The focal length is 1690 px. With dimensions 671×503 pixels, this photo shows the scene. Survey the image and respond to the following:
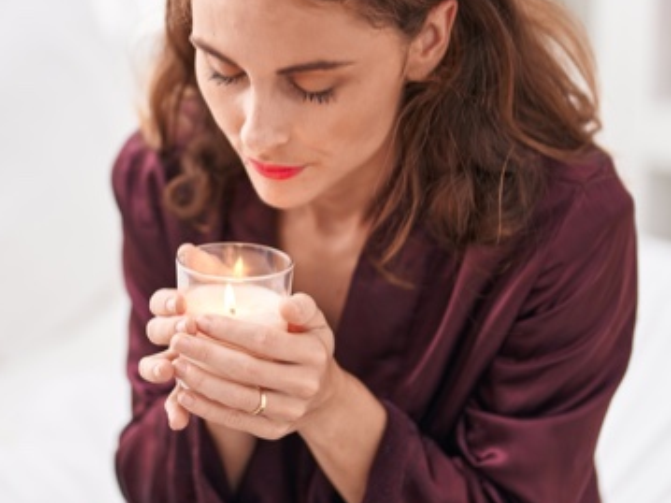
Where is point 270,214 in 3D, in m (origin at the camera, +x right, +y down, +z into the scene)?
(-0.06, -0.03, 1.44)

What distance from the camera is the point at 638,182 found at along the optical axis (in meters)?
3.03

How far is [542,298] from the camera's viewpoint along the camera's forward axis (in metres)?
1.32

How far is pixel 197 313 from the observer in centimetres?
115

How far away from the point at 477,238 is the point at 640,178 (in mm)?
1752

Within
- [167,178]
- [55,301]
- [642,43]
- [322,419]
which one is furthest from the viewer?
[642,43]

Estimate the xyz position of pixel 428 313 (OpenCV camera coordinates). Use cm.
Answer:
(7, 5, 136)

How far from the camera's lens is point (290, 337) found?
3.76ft

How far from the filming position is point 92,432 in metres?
1.88

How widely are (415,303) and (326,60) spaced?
26cm

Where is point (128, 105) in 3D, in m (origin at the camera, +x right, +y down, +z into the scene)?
(-0.28, -0.20, 2.29)

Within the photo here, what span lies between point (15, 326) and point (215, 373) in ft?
3.19

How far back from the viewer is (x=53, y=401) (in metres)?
1.94

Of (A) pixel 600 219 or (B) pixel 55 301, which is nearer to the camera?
(A) pixel 600 219

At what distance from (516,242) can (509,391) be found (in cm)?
12

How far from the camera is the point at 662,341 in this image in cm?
207

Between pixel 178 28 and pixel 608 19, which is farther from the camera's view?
pixel 608 19

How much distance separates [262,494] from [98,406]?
60cm

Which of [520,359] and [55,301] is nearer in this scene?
[520,359]

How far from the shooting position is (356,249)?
4.59 ft

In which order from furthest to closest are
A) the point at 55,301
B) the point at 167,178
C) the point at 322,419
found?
the point at 55,301
the point at 167,178
the point at 322,419

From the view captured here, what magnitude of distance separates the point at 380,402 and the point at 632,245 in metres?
0.26

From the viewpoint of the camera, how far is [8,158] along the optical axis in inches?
81.7
